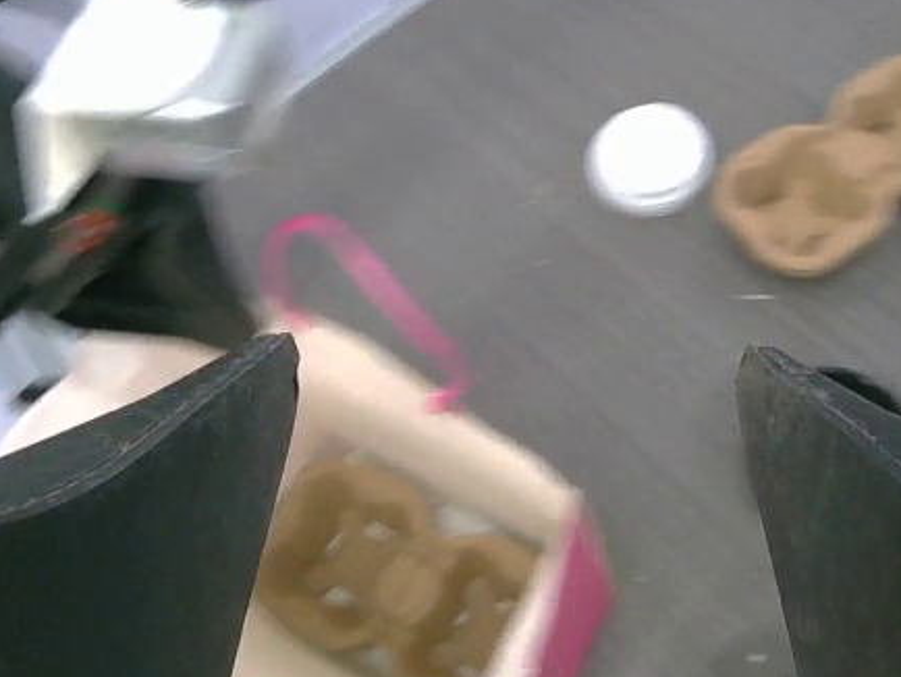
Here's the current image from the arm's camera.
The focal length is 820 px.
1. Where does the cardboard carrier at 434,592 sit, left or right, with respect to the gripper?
left
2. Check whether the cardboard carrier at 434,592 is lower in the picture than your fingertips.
yes
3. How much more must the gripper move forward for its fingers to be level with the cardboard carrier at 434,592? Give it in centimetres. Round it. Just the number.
8
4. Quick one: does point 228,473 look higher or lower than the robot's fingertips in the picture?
lower
